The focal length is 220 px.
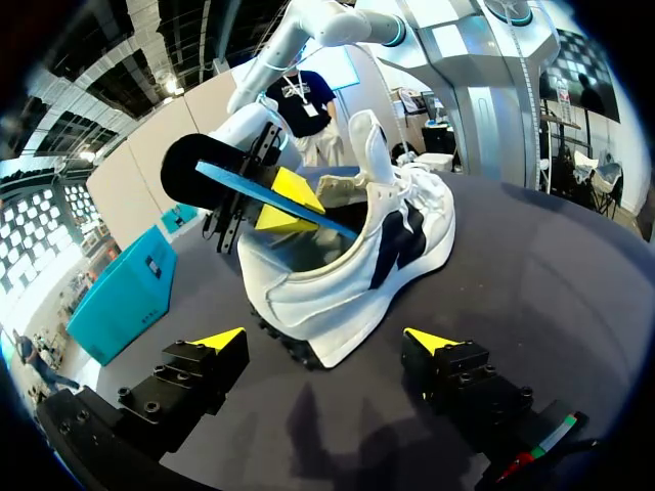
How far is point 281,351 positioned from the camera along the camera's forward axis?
7.97 inches

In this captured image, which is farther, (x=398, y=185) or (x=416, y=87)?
(x=416, y=87)

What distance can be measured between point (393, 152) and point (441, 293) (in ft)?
9.014

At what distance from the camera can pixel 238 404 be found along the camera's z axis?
0.159 meters

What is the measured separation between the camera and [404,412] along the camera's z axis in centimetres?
11.7

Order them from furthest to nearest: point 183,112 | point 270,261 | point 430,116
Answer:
point 430,116
point 183,112
point 270,261

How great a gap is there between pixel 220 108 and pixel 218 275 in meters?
2.118

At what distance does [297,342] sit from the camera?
0.171 meters

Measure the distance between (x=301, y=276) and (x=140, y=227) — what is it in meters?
2.672

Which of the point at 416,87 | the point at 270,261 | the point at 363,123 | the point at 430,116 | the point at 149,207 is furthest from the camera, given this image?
the point at 416,87

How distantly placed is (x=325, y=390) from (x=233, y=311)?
0.604 feet

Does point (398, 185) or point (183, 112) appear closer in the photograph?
point (398, 185)

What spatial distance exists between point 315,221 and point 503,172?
69.6 centimetres

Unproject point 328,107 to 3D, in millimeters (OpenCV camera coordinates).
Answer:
(15, -1019, 1311)

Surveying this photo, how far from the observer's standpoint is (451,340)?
14.8 centimetres

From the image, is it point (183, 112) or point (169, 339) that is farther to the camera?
point (183, 112)

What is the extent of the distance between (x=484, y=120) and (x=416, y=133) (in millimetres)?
2402

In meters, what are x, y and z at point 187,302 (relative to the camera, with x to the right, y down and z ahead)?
(-0.266, 0.100, 0.347)

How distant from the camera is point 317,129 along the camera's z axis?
4.526 feet

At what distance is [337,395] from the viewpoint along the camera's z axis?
14.8cm

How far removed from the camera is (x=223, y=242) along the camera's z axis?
0.657 ft

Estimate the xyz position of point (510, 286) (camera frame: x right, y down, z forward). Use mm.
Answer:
(183, 37, 155)

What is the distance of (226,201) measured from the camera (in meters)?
0.182
